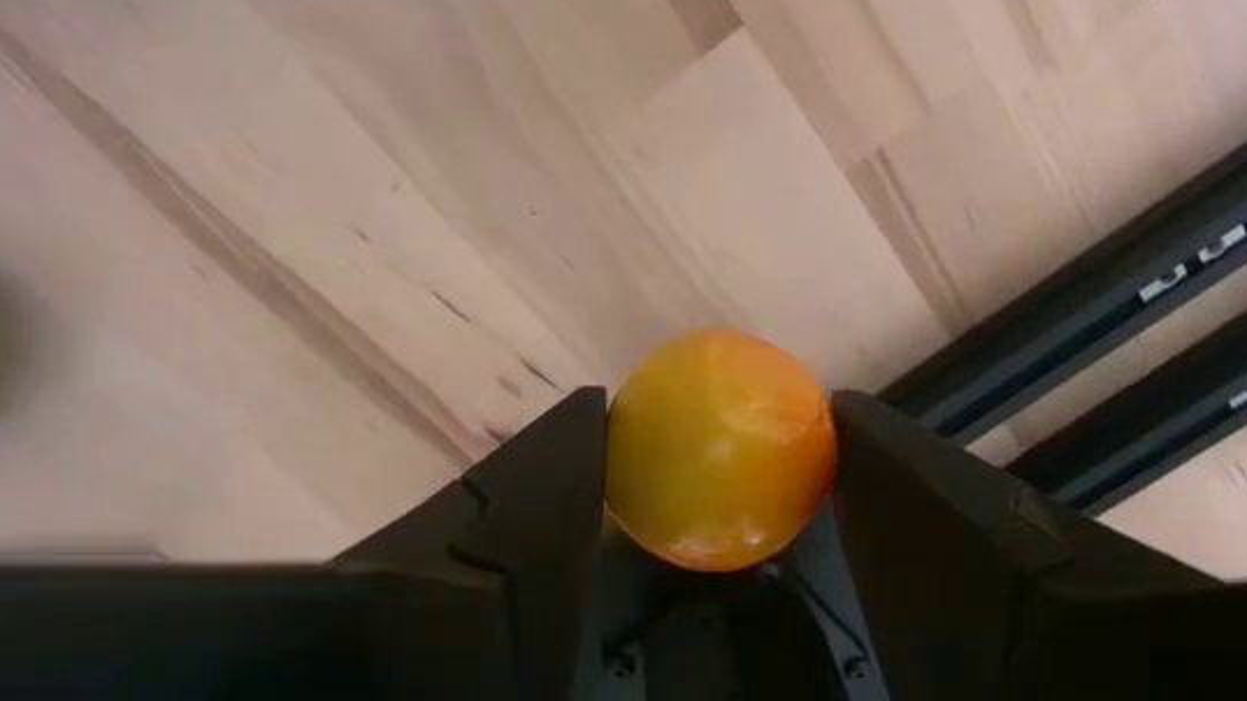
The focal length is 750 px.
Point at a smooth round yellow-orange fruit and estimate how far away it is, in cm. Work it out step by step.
Position in the image: (721, 467)
Endpoints: (721, 330), (721, 569)
Apparent size = 569 - 330 = 239 px
Real size: about 3.1 cm
Depth = focal length * real size / apparent size = 750 * 3.1 / 239 = 9.7 cm
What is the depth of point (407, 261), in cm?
20.5
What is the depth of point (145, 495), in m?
0.223
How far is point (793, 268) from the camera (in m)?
0.219
